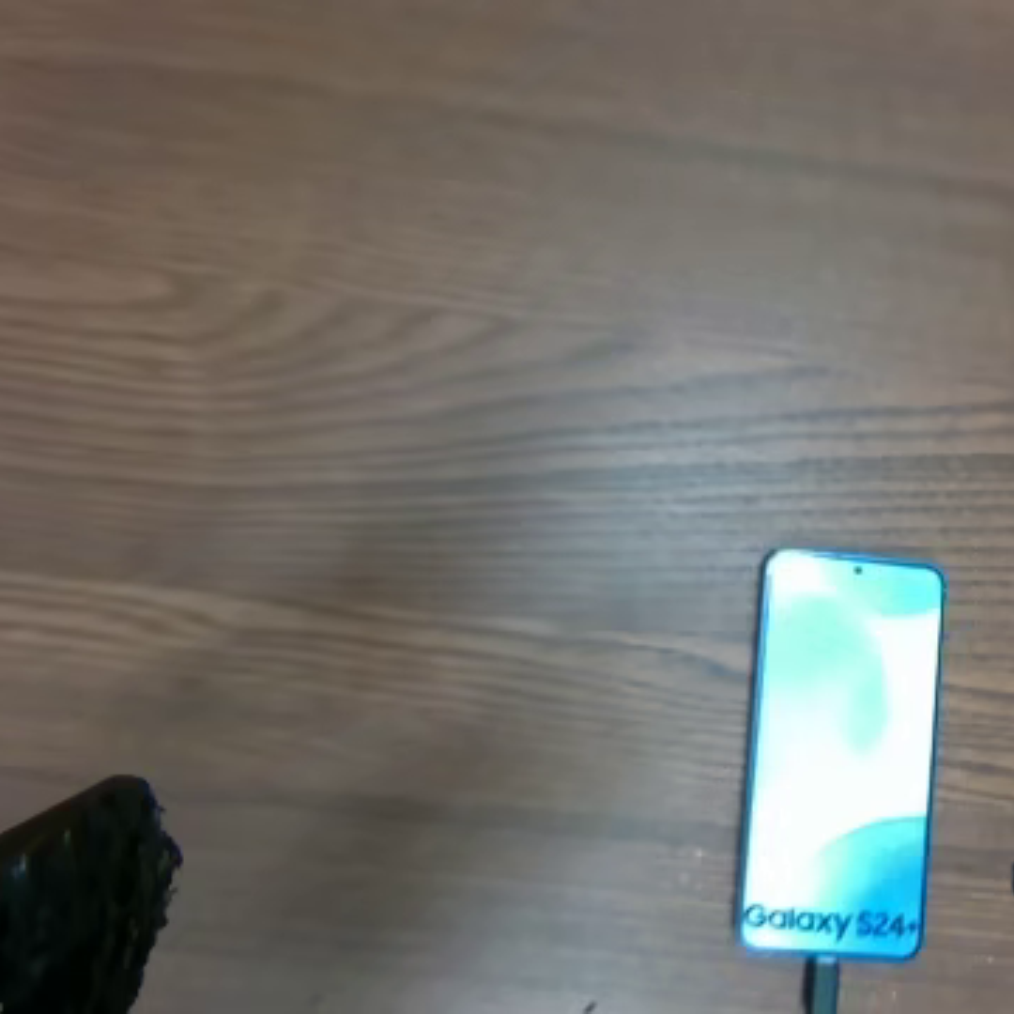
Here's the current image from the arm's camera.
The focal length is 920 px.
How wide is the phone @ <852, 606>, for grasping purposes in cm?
7.5

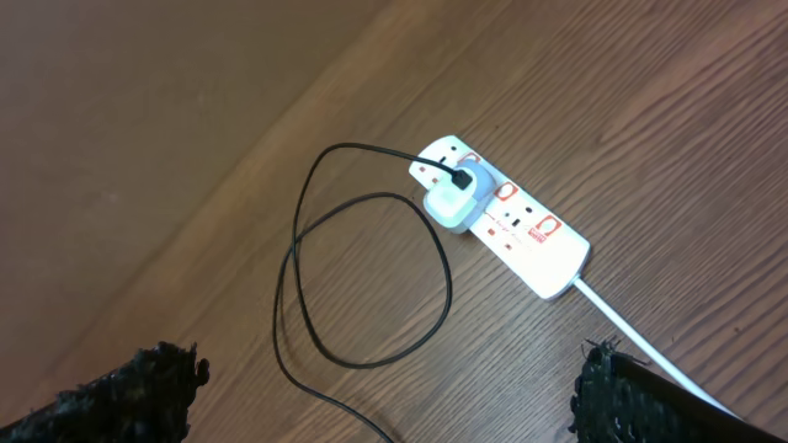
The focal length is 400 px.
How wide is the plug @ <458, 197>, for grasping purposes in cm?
6.7

